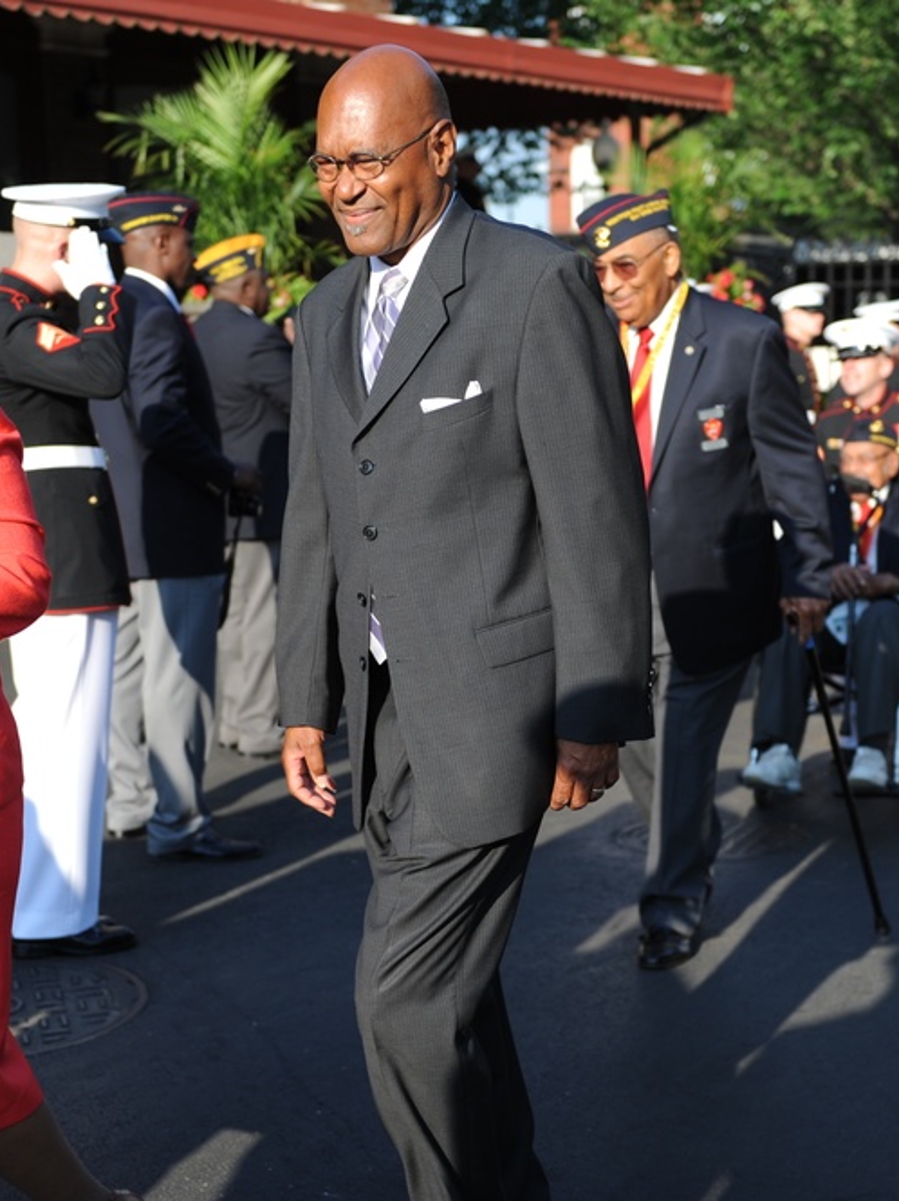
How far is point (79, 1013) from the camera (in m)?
5.195
